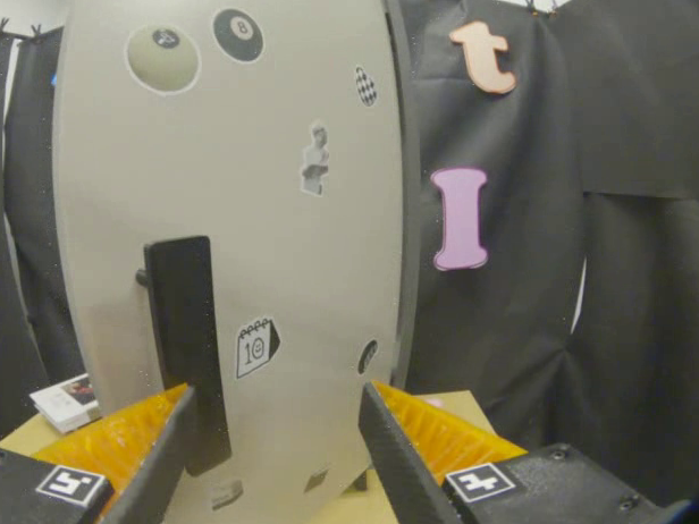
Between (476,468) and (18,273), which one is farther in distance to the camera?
(18,273)

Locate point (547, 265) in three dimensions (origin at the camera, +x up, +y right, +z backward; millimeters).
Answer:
(-16, 652, -1089)

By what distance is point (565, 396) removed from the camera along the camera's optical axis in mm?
1142

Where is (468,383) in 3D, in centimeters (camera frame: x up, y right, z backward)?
(-46.5, 42.2, -116.5)

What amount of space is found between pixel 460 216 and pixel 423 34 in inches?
25.52

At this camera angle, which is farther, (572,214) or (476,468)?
(572,214)

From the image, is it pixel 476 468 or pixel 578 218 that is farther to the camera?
pixel 578 218

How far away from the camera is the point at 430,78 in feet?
3.140

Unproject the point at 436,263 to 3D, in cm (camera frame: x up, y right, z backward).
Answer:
(-0.6, 25.4, -106.3)

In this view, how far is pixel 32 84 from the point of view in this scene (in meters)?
0.772

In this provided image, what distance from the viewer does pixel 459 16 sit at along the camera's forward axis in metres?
0.912

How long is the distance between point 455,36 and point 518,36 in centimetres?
25.1

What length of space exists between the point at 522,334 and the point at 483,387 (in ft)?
0.804

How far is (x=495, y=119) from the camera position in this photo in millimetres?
989

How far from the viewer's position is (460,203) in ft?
3.379

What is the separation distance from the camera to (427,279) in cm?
107.2

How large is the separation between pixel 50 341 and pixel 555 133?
1909mm

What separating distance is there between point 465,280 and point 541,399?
690 millimetres

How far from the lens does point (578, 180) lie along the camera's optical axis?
1.037m

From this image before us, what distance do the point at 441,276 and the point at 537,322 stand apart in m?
0.416

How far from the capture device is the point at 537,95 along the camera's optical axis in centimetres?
97.6
